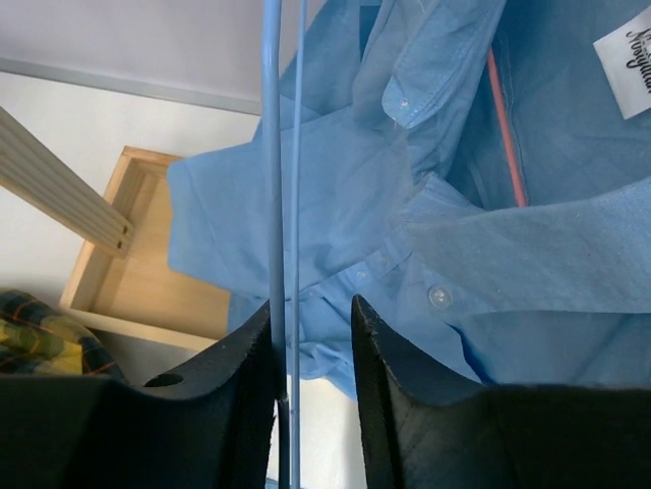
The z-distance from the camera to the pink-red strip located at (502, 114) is 0.203 meters.
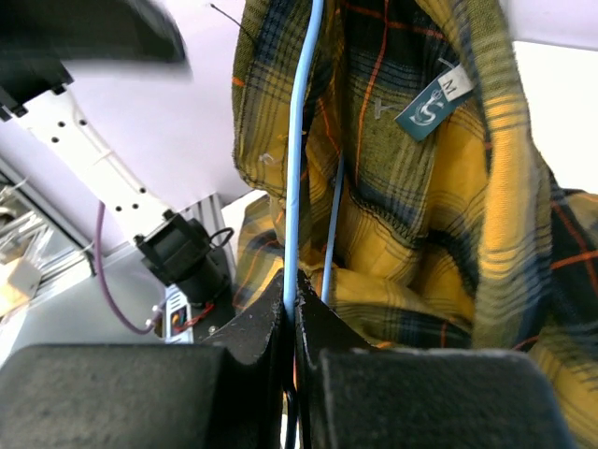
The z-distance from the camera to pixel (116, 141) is 0.691 meters.
